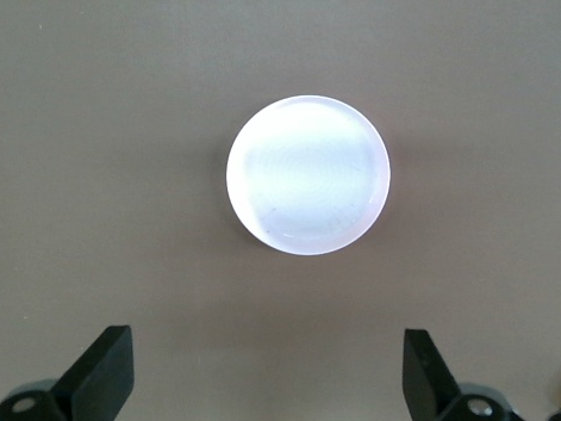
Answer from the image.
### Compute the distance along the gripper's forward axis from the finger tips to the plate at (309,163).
37.7 centimeters

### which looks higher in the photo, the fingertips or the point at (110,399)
the fingertips

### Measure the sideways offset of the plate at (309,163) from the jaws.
2.1 centimeters to the right

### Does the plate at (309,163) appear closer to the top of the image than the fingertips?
yes

